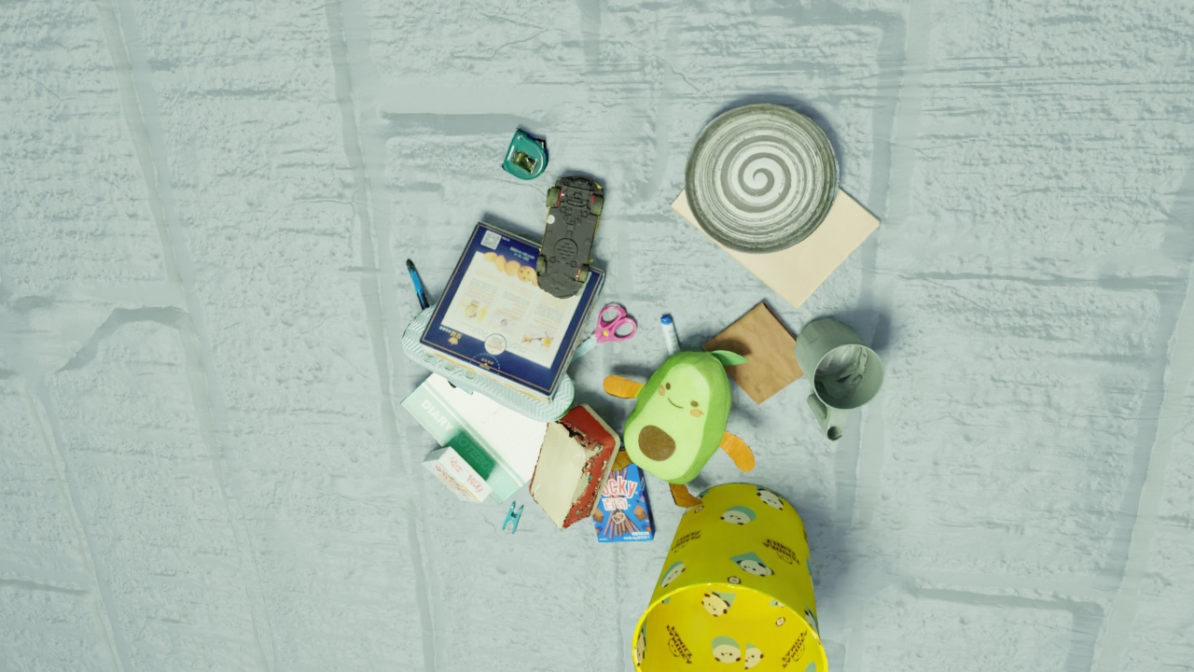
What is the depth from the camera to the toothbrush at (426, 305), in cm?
118.5
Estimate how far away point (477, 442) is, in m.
1.21
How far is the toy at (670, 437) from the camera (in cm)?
111.5
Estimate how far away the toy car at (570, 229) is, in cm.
106.8
